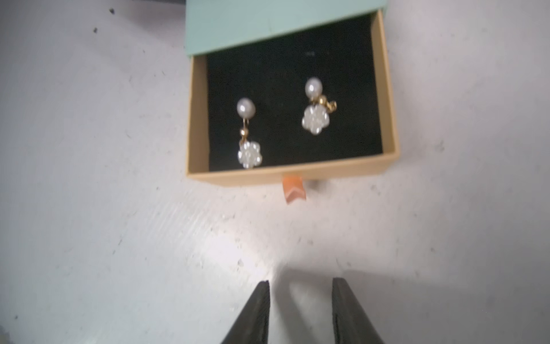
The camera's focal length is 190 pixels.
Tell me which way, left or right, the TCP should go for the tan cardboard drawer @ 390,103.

right

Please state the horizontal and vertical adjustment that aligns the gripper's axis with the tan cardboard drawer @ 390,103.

41 millimetres right; 76 millimetres up

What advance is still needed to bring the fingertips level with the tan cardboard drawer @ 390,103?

23 millimetres

